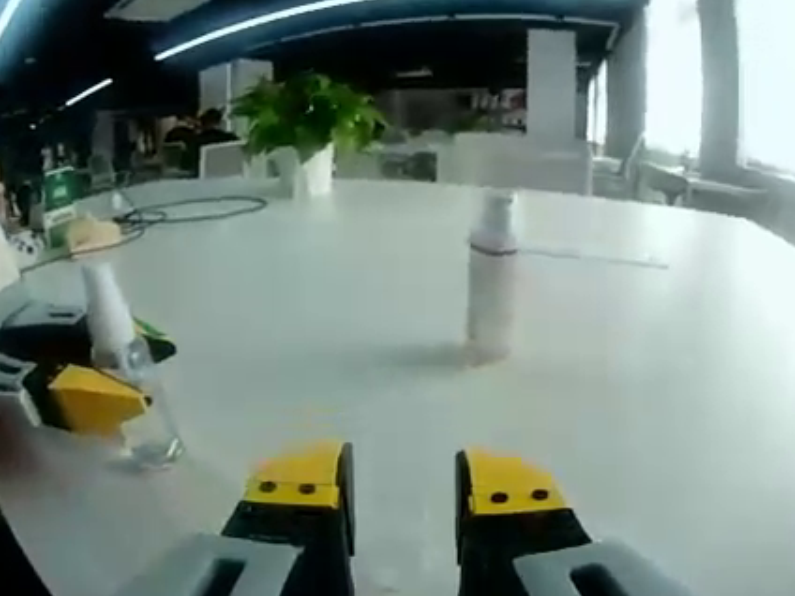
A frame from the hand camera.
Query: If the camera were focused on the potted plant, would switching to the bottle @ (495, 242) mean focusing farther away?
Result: no
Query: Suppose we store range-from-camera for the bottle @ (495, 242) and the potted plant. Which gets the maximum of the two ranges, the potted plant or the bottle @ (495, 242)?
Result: the potted plant
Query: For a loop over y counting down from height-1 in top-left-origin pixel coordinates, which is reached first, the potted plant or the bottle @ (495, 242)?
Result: the bottle
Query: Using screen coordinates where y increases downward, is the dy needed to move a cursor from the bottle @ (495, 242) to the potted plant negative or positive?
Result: negative
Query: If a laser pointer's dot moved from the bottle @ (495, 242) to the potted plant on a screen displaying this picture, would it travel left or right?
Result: left
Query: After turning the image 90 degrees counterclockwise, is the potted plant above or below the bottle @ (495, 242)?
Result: below
